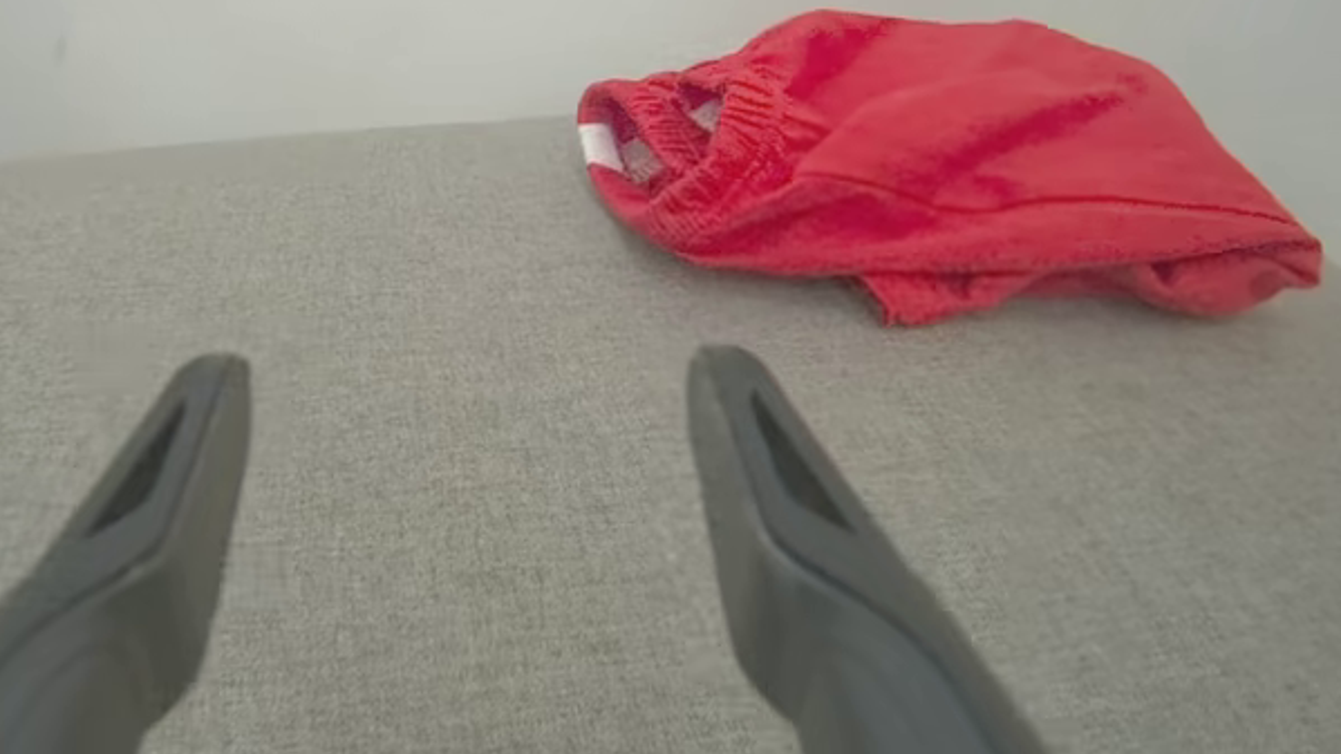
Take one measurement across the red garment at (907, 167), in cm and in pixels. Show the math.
True size ≈ 19.2 cm
Opposite edges: (592, 167), (1243, 167)
Size in the image = 1243 − 592 = 651 px
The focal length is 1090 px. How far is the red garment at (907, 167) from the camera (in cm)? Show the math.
Distance from the camera = focal length × true size ÷ size in the image = 1090 × 19.2 ÷ 651 = 32.1 cm
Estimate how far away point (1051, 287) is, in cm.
31.3
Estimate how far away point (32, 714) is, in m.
0.071
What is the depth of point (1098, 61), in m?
0.358
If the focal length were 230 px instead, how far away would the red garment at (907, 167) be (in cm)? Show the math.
Distance from the camera = focal length × true size ÷ size in the image = 230 × 19.2 ÷ 651 = 6.8 cm
